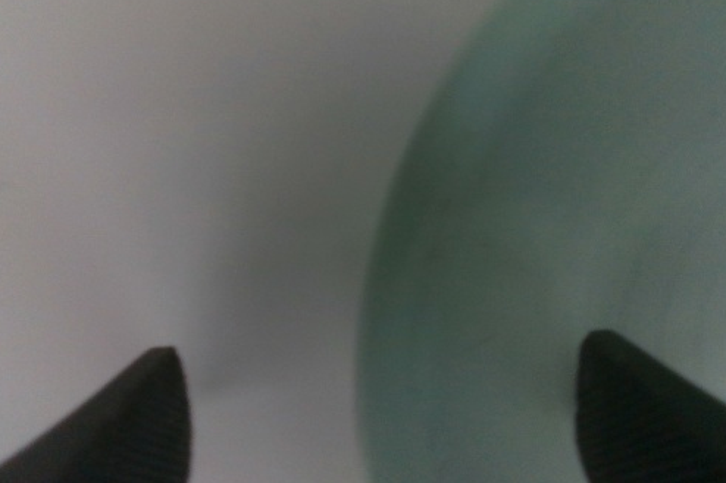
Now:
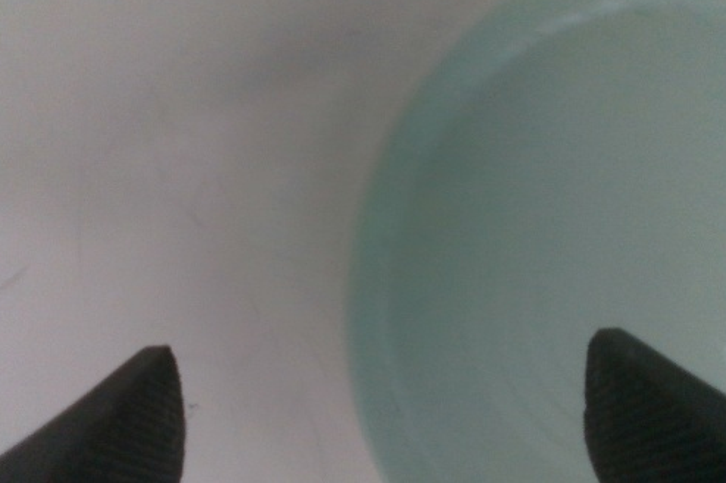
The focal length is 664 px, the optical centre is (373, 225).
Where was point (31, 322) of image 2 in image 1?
out of view
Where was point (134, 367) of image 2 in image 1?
on the gripper
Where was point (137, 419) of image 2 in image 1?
on the gripper
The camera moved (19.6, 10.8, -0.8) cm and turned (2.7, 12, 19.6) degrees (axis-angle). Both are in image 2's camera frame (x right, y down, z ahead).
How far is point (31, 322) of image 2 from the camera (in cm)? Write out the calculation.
In image 1: out of view, so can't triangulate
Depth ~ 15.6 cm
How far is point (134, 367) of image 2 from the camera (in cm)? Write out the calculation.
In image 1: it moves with the camera, so can't triangulate
Depth ~ 10.6 cm
